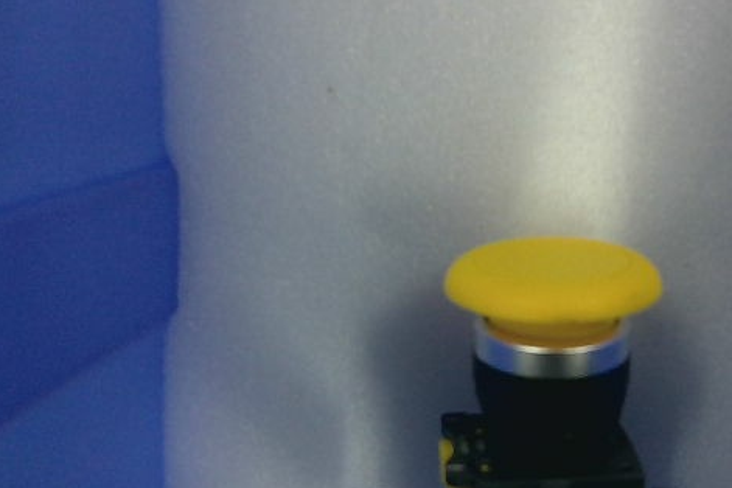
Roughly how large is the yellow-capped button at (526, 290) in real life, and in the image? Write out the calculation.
Physical size ≈ 4.5 cm
Opposite edges: (445, 290), (661, 290)
Size in pixels = 661 - 445 = 216 px
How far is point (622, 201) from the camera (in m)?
0.154
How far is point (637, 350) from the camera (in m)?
0.163
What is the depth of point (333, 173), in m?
0.155
